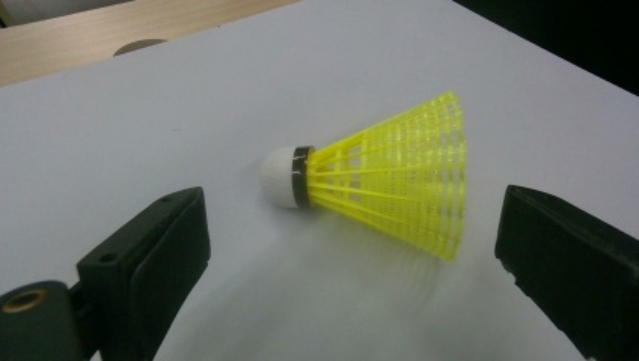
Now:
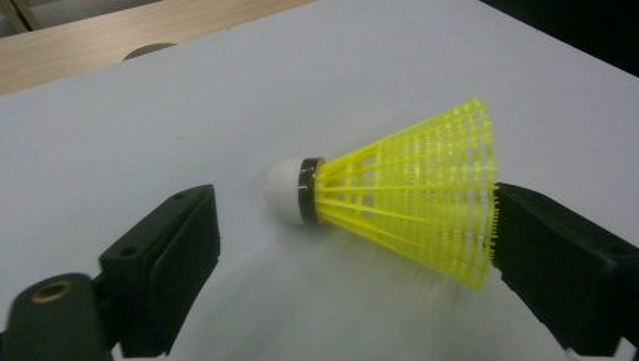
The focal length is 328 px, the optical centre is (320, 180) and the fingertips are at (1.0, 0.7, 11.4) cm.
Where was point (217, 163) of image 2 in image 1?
[212, 153]
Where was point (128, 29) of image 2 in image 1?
[116, 24]
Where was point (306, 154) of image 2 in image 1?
[297, 143]
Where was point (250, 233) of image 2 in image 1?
[247, 217]
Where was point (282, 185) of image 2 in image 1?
[276, 171]
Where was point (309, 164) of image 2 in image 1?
[301, 152]
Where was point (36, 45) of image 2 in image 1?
[22, 40]
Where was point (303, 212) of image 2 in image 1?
[296, 196]
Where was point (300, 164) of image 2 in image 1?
[293, 152]
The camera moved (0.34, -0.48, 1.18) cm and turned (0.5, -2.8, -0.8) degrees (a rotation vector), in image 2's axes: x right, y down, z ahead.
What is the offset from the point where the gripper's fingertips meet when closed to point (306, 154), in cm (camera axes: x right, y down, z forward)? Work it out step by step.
Match in image 1: (297, 143)
Lens distortion: small
With the camera's turn undone = (297, 143) rotated by (-0.5, 2.8, 0.8) degrees = (314, 146)
Disparity in x = 314 − 306 = 8 px, too small to triangulate
Estimated depth ≈ 16.4 cm
Right of the camera = (x − centre x) × depth / focal length = (306 − 320) × 16.4 / 328 = -0.7 cm
Down from the camera = (y − centre y) × depth / focal length = (154 − 180) × 16.4 / 328 = -1.3 cm
Offset = (right, down, depth) − fingertips = (-0.7, -1.3, 16.4) − (1.0, 0.7, 11.4) = (-1.7, -2.0, 5.0) cm
Between the fingers? no
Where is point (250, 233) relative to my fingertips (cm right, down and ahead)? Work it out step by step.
Match in image 1: (247, 217)
Lens distortion: small
With the camera's turn undone = (247, 217) rotated by (-0.5, 2.8, 0.8) degrees = (263, 219)
Disparity in y = 219 − 233 = -14 px
Pixels from centre = 219 − 180 = 39 px
Depth = (focal length × move down − pixels from centre × move ahead) / disparity = (328 × (-0.48) − 39 × 1.18) / (-14) = (-157.44 − 46.02) / (-14) = -203.46 / (-14) = 14.5 cm
Right of the camera = (x − centre x) × depth / focal length = (250 − 320) × 14.5 / 328 = -3.1 cm
Down from the camera = (y − centre y) × depth / focal length = (233 − 180) × 14.5 / 328 = 2.3 cm
Offset = (right, down, depth) − fingertips = (-3.1, 2.3, 14.5) − (1.0, 0.7, 11.4) = (-4.1, 1.6, 3.1) cm
Between the fingers? no
